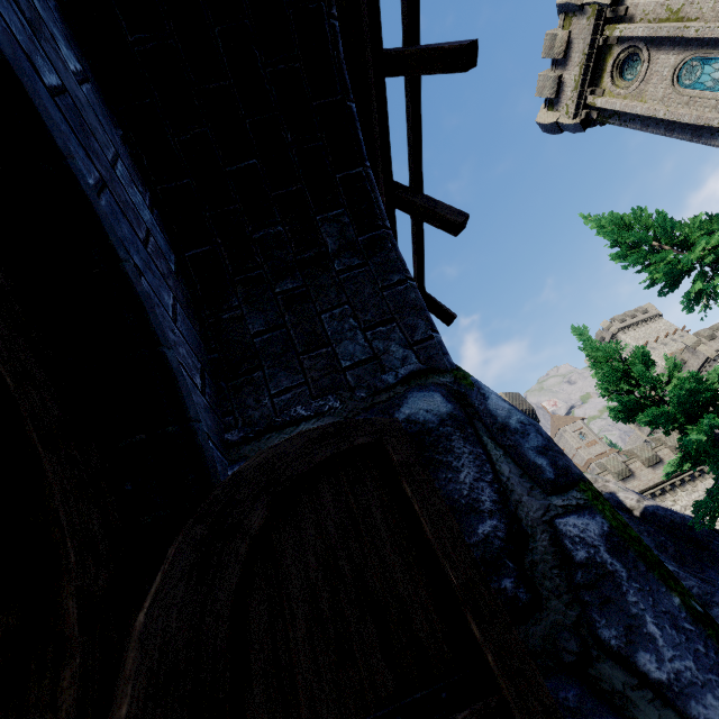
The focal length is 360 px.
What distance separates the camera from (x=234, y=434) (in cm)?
151

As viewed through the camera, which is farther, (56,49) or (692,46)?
(692,46)

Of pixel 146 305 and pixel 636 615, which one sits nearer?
pixel 146 305

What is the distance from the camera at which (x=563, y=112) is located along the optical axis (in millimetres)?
25172

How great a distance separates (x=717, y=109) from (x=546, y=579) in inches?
1077

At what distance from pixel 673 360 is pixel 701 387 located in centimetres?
180

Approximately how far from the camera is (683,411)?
521 inches

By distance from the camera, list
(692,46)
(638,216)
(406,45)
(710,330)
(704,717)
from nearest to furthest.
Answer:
1. (704,717)
2. (406,45)
3. (692,46)
4. (638,216)
5. (710,330)

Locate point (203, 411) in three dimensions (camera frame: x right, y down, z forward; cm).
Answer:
(-59, 20, 135)

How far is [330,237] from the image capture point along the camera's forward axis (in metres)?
1.88

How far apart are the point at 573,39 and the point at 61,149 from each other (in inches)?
1296

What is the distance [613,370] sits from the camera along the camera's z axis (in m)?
15.0

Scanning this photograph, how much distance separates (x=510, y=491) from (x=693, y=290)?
2549cm

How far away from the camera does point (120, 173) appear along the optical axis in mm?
1389

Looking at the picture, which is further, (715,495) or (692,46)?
(692,46)

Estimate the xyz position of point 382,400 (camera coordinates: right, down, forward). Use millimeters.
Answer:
(97, 173, 1518)

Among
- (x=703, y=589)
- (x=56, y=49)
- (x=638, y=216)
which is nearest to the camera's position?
(x=56, y=49)

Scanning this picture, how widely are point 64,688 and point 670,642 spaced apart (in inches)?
49.7

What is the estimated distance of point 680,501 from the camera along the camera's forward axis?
28891 millimetres

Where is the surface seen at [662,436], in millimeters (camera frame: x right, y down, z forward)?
(26779, 6807, 31797)

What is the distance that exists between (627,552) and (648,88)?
2937 cm

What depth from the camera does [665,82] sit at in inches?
765

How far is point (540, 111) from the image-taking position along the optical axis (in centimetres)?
2672
